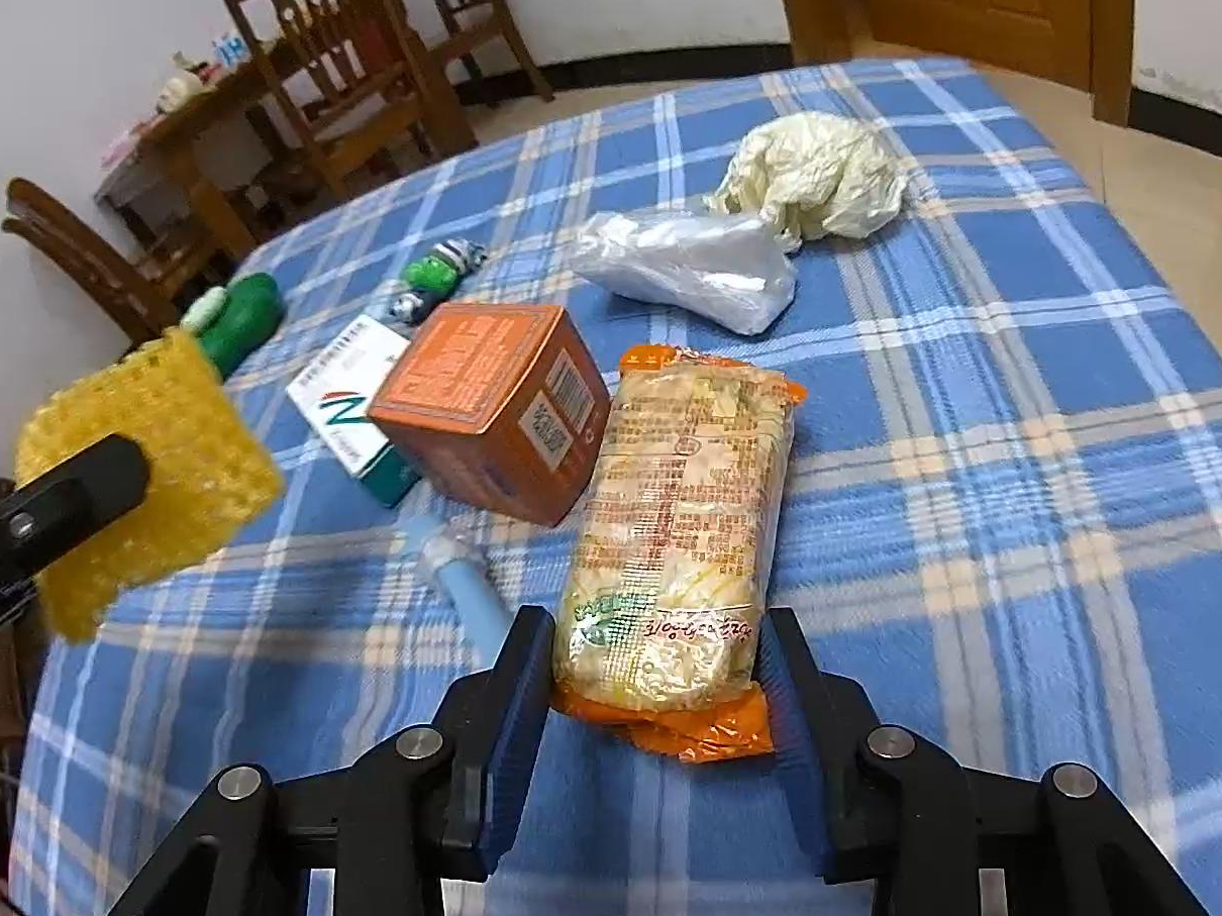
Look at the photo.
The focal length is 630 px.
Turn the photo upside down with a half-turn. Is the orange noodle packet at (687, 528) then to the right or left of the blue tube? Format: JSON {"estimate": "left"}
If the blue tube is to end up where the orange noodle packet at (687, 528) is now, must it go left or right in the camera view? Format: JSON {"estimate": "right"}
